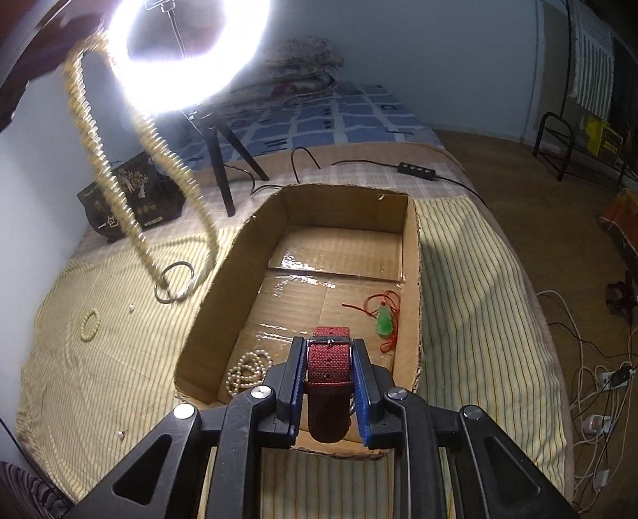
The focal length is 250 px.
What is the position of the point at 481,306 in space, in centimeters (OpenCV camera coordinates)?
(17.3, 4.7, 22.7)

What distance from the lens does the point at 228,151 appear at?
654 millimetres

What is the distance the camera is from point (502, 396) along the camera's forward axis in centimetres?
16.4

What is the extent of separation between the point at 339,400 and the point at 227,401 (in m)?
0.15

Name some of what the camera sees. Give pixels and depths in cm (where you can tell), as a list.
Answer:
- open cardboard box (411, 239)
- red woven watch strap (327, 364): 10.4 cm
- bed (479, 280): 24.7 cm
- long beaded necklace (105, 165)

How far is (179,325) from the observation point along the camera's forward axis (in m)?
0.27

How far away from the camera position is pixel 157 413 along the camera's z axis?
0.638 ft

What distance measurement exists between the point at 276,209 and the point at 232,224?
0.11 meters

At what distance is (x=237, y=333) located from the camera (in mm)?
243

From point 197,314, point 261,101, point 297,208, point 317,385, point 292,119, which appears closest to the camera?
point 317,385

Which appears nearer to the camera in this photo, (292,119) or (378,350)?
(378,350)

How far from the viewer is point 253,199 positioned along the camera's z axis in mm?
428

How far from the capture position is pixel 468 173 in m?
1.04

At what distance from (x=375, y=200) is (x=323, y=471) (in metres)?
0.28

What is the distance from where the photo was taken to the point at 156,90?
0.896 feet

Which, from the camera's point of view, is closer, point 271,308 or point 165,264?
point 271,308

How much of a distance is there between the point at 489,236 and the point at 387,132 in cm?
45.7

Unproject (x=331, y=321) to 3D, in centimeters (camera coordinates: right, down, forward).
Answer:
(1.2, 6.1, 24.3)
